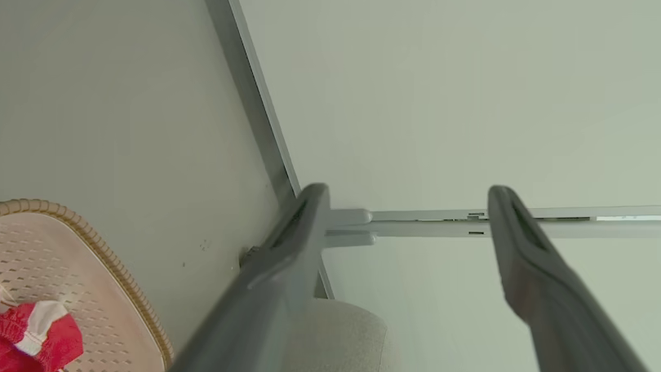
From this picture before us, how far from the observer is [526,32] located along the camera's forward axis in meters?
0.614

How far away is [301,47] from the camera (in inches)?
29.52

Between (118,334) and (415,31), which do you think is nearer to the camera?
(118,334)

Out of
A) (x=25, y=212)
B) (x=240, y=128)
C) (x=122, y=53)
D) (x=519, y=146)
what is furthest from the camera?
(x=240, y=128)

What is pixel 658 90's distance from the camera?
59.2 centimetres

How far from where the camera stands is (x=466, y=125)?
73.5 cm

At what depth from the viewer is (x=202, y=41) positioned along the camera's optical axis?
768 mm

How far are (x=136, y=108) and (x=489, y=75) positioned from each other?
571mm

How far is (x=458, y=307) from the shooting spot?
1005 mm

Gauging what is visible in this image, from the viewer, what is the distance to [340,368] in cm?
64.5

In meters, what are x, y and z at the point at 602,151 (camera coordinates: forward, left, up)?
(0.682, -0.513, 0.065)

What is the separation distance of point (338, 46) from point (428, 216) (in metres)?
0.413

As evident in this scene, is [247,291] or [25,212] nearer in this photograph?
[247,291]

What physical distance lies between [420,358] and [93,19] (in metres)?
1.101

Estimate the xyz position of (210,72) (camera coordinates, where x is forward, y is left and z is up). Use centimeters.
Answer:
(78.7, 22.2, 21.5)

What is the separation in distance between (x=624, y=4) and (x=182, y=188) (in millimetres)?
777

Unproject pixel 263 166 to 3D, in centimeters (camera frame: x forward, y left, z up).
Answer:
(95.2, 14.8, 4.5)

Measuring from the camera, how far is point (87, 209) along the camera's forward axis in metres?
0.563

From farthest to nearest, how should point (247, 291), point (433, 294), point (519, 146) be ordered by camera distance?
point (433, 294) → point (519, 146) → point (247, 291)

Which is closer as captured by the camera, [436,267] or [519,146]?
[519,146]

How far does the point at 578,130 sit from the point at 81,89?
783mm

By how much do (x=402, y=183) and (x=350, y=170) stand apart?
116 millimetres

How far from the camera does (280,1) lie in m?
0.713
